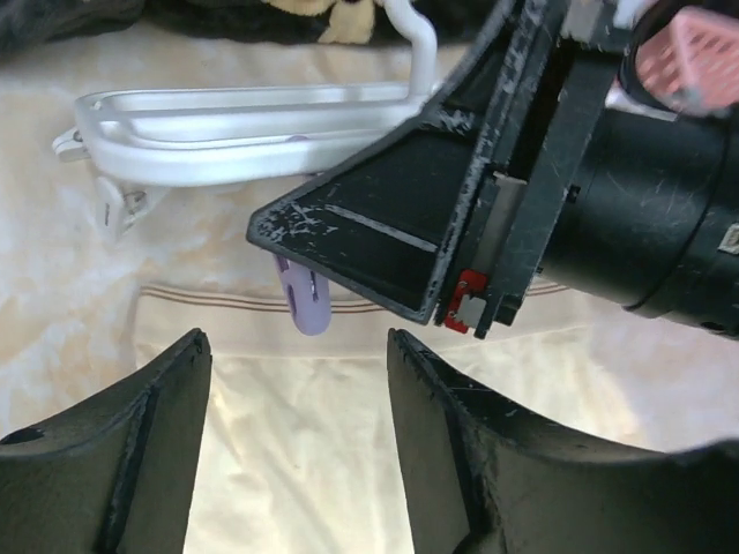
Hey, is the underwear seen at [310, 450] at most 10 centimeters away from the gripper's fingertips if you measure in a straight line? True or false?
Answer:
false
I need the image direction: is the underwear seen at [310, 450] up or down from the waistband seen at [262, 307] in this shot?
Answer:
down
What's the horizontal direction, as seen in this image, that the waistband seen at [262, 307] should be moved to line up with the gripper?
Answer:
right
